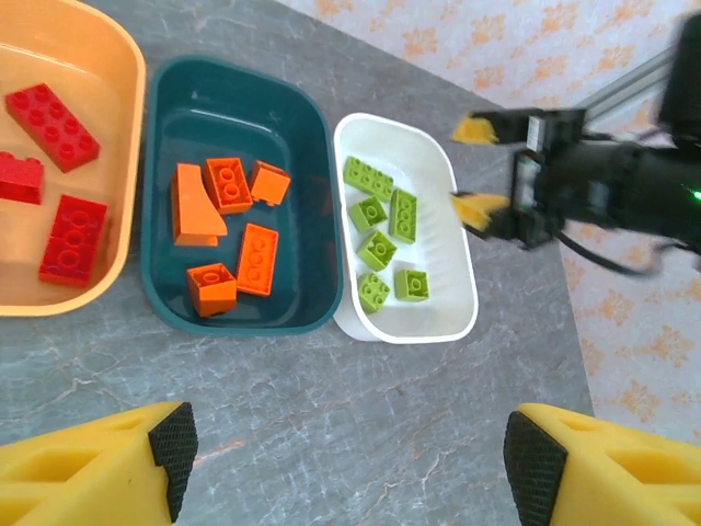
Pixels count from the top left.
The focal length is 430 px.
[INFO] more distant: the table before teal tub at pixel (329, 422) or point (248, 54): Point (248, 54)
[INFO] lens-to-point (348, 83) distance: 55.7cm
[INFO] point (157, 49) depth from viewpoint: 42.6cm
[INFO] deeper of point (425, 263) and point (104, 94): Point (425, 263)
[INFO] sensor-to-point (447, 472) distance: 45.9cm
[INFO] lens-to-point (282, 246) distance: 43.0cm
